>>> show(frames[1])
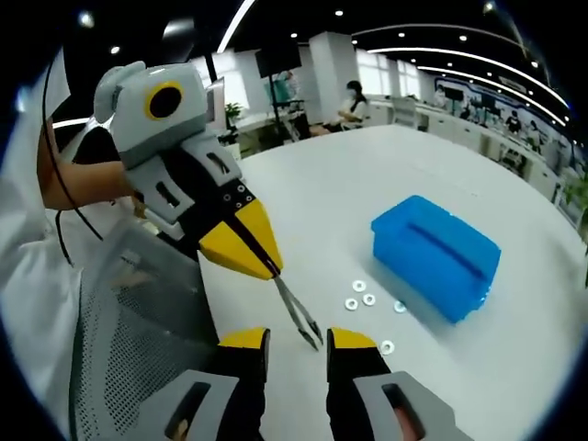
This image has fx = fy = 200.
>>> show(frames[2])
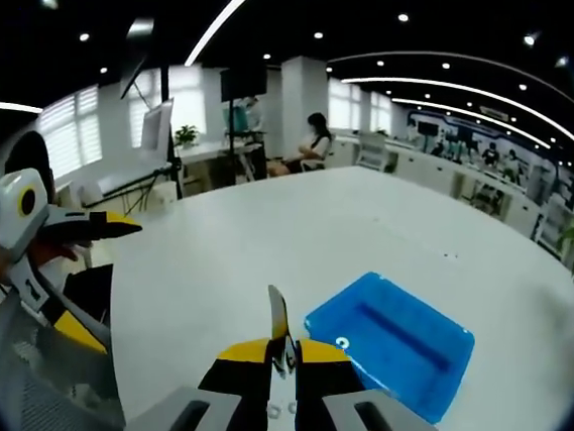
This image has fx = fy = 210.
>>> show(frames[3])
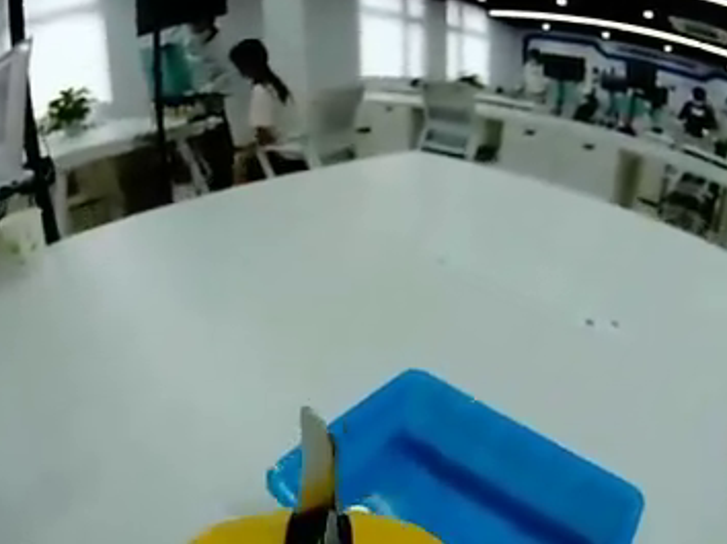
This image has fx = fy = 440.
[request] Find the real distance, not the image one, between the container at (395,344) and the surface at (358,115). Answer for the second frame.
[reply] Roughly 609.1 centimetres.
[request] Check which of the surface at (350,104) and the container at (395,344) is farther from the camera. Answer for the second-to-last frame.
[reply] The surface at (350,104).
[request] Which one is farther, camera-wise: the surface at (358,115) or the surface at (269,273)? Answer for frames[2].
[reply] The surface at (358,115).
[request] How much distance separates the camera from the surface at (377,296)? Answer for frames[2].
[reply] Roughly 24.1 centimetres.
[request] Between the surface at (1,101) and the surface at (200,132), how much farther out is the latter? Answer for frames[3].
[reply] Roughly 149.3 centimetres.
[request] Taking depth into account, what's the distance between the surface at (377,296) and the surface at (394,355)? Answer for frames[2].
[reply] Roughly 8.1 centimetres.
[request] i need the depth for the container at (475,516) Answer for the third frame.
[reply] Roughly 22.2 centimetres.
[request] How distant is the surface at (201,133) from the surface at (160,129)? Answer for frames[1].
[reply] Roughly 4.4 centimetres.
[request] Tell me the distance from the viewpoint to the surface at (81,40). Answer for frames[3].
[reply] Roughly 298.2 centimetres.
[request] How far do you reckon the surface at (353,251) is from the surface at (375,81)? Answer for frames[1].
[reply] Roughly 574.7 centimetres.
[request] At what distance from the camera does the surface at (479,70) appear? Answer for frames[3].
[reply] Roughly 572.1 centimetres.
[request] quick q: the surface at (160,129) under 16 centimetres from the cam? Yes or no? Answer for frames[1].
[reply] Yes.
